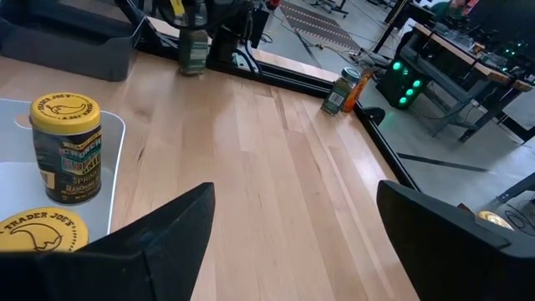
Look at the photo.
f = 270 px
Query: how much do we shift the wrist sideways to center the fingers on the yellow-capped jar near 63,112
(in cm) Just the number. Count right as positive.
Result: -18.1
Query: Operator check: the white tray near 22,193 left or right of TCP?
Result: left
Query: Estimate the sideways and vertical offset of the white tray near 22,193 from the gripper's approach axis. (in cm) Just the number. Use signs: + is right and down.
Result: (-25.7, 8.2)
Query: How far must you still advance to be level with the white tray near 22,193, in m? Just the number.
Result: 0.144
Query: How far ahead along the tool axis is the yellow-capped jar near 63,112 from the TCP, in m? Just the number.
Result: 0.127
